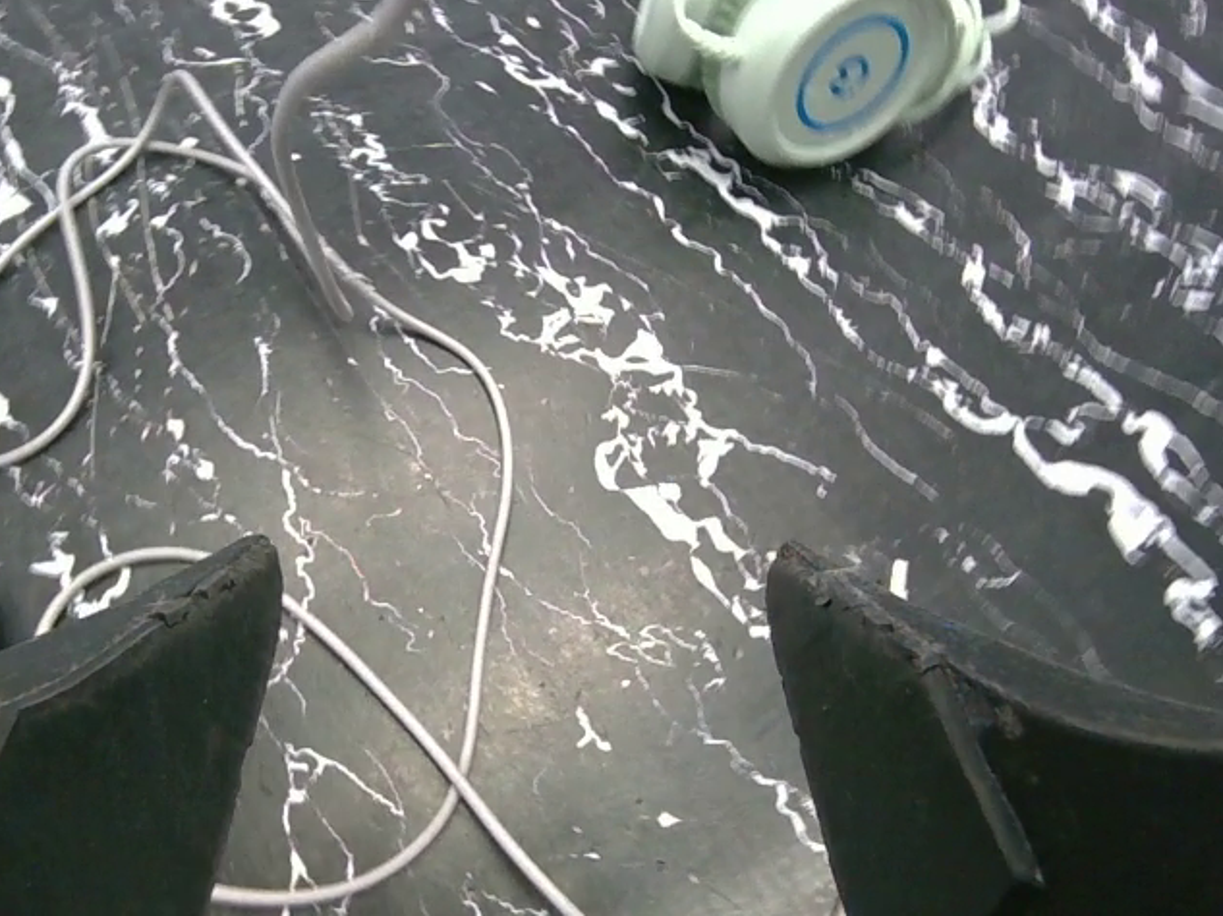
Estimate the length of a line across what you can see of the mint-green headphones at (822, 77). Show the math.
Physical size ≈ 14.4 cm
Edges: (657, 77), (974, 77)
Apparent size = 974 − 657 = 317 px
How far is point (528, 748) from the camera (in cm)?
26.2
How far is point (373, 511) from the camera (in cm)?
29.8
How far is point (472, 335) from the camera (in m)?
0.34
